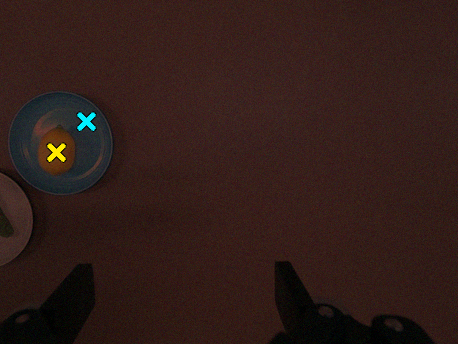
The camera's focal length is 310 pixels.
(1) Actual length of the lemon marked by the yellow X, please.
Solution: 3.4 in
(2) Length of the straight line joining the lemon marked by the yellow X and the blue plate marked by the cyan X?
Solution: 3.5 in
